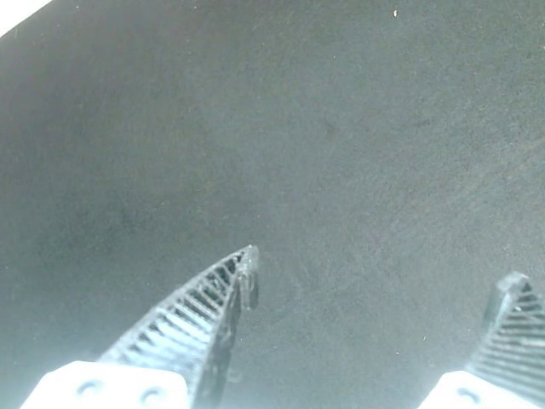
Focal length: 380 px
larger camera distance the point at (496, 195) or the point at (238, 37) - The point at (238, 37).
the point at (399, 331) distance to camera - 25.8 cm.
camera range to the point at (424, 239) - 25.8 cm.
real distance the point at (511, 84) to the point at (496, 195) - 7.4 cm.
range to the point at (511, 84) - 25.3 cm.
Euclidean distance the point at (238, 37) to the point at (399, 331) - 24.1 cm.
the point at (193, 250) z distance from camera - 28.6 cm.
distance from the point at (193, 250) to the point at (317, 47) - 17.3 cm.
